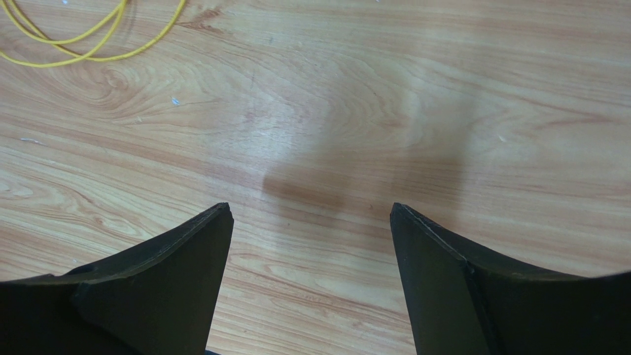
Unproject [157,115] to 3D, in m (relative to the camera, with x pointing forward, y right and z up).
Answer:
(0.178, -0.086, 0.034)

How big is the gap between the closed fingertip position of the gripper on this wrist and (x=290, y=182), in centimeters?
2.7

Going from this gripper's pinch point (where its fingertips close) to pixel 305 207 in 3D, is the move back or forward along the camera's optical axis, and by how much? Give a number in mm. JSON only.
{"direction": "forward", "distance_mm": 22}

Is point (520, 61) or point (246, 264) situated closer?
point (520, 61)

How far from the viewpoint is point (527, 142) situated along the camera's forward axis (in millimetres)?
141

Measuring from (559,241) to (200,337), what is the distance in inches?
6.38

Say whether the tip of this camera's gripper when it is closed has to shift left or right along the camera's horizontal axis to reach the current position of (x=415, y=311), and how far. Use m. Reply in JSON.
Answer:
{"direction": "right", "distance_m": 0.038}

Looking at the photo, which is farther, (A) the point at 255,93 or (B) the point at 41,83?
(B) the point at 41,83

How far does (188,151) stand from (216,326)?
0.376 feet

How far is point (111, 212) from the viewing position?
201 millimetres

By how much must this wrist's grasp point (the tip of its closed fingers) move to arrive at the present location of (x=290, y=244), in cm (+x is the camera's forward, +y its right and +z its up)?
(3.0, -1.1, -2.1)

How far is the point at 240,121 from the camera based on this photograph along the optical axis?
168mm

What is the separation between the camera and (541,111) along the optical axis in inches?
5.40

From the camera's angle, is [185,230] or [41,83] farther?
[41,83]

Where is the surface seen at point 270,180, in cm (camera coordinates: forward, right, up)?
(17.2, -2.2, -0.2)

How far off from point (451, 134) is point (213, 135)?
4.78 inches

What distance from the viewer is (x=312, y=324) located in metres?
0.189

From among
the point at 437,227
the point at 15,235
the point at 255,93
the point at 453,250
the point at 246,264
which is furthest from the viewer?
the point at 15,235

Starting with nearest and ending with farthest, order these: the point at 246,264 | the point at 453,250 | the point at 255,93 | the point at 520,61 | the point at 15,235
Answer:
the point at 453,250 < the point at 520,61 < the point at 255,93 < the point at 246,264 < the point at 15,235

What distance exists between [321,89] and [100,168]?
0.146 metres

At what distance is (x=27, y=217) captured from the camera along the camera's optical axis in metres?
0.218

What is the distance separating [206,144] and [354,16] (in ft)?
0.330

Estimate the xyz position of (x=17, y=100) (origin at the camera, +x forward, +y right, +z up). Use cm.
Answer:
(19.6, -18.4, 4.7)

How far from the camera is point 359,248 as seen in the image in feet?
0.560

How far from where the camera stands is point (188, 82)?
16.9 cm

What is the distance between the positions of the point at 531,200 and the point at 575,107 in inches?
1.73

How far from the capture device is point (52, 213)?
213mm
